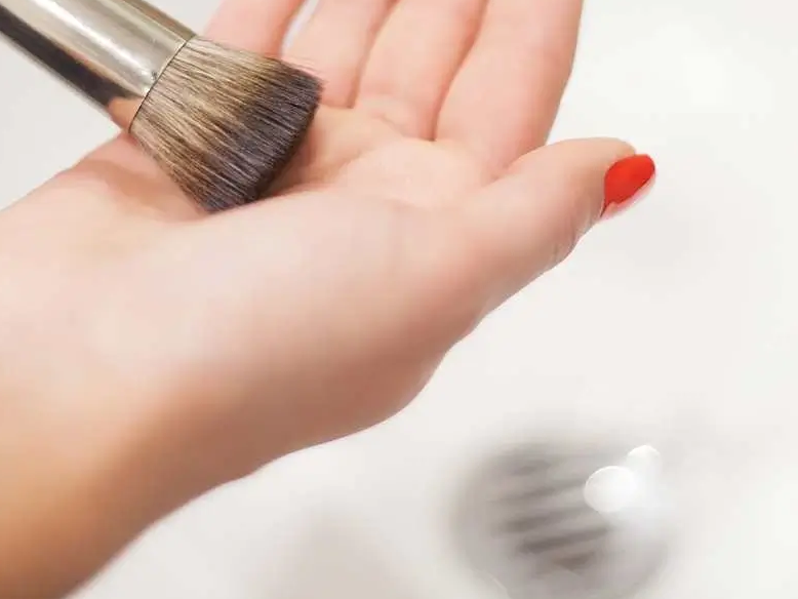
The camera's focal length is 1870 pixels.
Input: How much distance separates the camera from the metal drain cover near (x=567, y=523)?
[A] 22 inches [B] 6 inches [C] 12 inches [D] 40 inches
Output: [A] 22 inches
